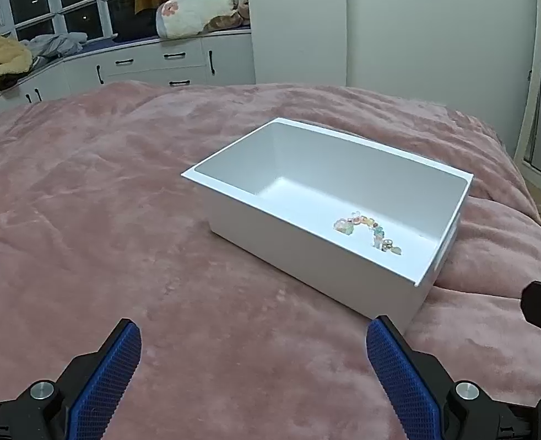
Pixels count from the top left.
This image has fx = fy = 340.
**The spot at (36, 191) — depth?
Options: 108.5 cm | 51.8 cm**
51.8 cm

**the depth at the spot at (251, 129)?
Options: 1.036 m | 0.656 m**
0.656 m

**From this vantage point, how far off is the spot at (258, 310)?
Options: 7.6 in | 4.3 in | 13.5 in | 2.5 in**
13.5 in

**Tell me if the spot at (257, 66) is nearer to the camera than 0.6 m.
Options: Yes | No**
No

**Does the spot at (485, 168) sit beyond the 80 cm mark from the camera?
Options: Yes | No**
No

